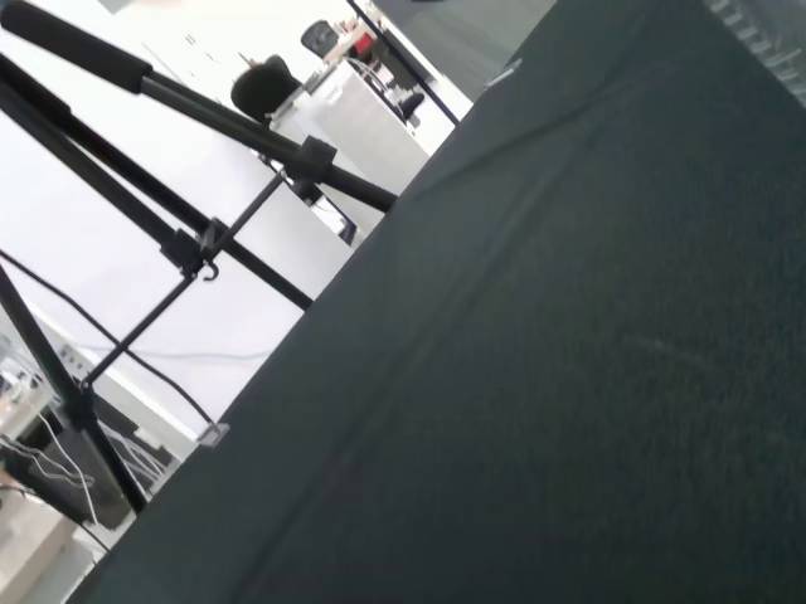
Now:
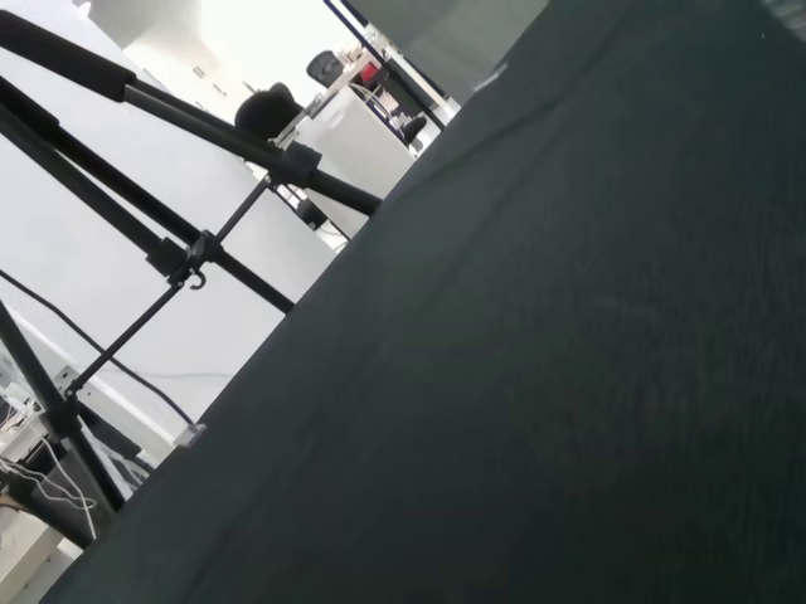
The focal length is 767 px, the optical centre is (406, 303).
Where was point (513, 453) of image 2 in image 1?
[563, 494]
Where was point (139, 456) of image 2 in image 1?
[136, 434]
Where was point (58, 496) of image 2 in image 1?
[56, 473]
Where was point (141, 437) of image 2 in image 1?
[141, 414]
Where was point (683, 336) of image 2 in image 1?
[733, 389]
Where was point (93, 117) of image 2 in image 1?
[91, 94]
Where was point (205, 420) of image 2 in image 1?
[228, 421]
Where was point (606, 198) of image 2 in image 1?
[640, 227]
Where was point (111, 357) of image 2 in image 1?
[124, 350]
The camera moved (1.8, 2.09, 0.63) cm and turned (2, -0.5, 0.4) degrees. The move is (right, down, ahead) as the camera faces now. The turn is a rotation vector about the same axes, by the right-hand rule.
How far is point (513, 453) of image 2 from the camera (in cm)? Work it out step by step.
In image 1: (563, 494)
Lens distortion: small
Corrected for the turn = (563, 494) rotated by (-2, 0.5, -0.4) degrees = (573, 522)
Parallax in y = 522 - 453 = 69 px
Pixels from centre = 522 - 303 = 219 px
Depth = (focal length × move down - pixels from centre × move ahead) / parallax = (767 × 2.09 - 219 × 0.63) / 69 = (1603.03 - 137.97) / 69 = 1465.06 / 69 = 21.2 cm
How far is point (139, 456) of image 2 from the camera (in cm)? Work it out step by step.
In image 1: (136, 434)
Lens distortion: small
Corrected for the turn = (136, 434) rotated by (-2, 0.5, -0.4) degrees = (143, 463)
Parallax in y = 463 - 456 = 7 px, too small to triangulate
Depth by eye ≈ 280.3 cm
